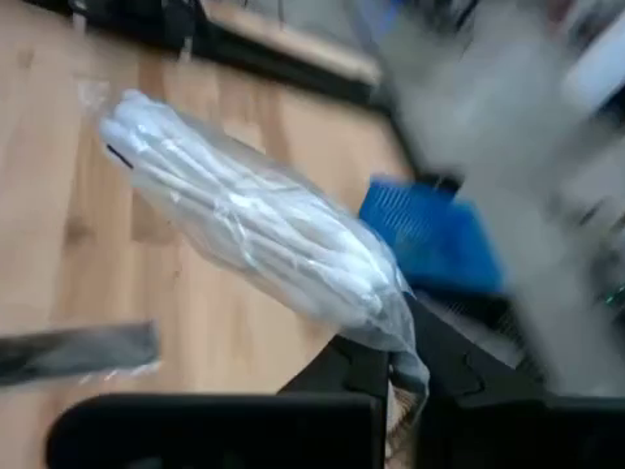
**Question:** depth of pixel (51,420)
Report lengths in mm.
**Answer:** 246

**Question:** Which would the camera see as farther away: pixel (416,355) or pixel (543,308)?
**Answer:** pixel (543,308)

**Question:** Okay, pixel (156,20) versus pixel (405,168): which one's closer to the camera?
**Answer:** pixel (156,20)

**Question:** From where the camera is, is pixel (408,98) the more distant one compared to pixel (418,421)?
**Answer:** Yes

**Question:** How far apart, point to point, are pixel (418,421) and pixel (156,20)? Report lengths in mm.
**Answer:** 532

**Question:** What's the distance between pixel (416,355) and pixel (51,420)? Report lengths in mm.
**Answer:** 250

